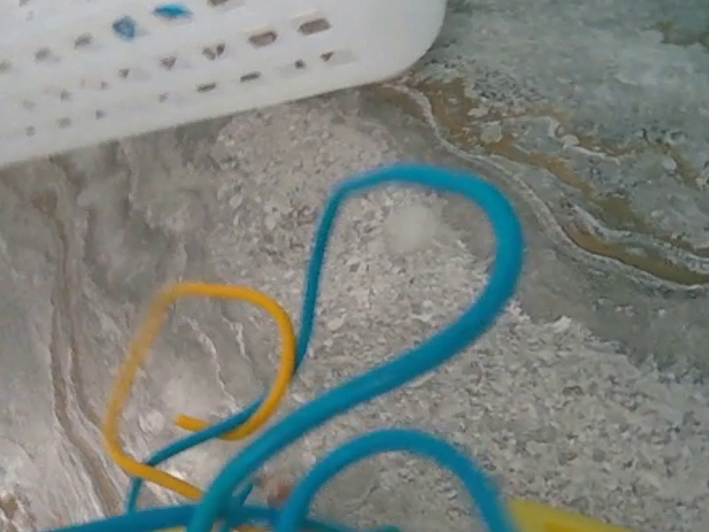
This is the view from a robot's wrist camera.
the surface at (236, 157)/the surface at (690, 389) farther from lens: the surface at (236, 157)
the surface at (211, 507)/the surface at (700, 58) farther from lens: the surface at (700, 58)
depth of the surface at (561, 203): 0.131 m
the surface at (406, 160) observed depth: 0.148 m
